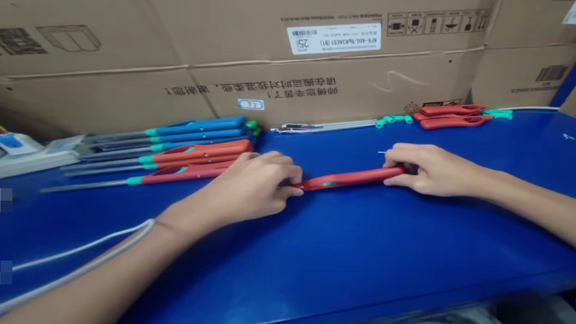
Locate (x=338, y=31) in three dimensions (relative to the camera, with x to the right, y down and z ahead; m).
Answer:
(0.073, -0.264, 0.328)

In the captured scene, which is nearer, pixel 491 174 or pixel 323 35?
pixel 491 174

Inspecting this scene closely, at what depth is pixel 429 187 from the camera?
0.227 meters

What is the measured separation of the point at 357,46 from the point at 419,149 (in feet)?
0.836

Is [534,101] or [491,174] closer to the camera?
[491,174]

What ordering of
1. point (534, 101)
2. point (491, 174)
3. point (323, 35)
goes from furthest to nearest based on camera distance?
point (534, 101), point (323, 35), point (491, 174)

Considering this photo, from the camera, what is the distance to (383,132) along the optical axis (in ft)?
1.439

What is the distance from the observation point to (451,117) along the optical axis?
0.389 metres

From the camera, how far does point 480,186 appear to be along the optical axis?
0.197 metres

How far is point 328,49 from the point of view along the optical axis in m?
0.352

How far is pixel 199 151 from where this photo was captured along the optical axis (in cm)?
42.0

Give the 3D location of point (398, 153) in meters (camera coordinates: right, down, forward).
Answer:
(0.127, -0.012, 0.249)

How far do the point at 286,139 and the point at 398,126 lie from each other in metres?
0.230

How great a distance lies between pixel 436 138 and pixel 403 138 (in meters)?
0.067

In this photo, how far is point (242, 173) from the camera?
0.268 meters

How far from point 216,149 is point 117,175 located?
164 mm

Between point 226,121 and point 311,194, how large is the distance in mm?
219

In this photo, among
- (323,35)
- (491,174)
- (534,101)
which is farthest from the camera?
(534,101)

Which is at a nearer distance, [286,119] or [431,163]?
[431,163]

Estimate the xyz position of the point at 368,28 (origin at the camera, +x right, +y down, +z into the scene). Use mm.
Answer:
(119, -271, 318)

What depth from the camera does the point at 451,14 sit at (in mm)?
279

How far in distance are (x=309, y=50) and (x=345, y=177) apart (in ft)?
0.898

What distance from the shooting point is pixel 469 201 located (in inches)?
9.83
